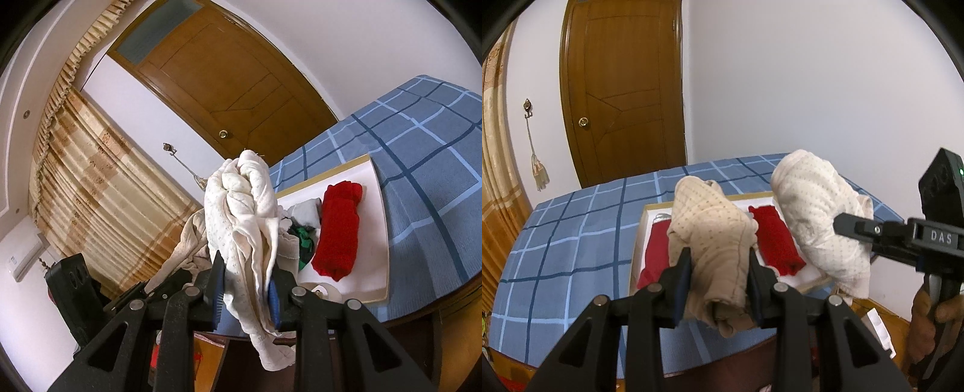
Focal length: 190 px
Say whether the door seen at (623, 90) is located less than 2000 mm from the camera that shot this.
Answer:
Yes.
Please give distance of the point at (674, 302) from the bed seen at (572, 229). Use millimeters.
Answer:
450
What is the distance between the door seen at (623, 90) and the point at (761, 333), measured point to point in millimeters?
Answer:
1545
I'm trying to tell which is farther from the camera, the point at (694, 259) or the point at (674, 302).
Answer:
point at (694, 259)
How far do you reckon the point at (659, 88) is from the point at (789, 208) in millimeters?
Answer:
1528
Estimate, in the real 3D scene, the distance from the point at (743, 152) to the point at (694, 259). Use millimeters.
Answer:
1141
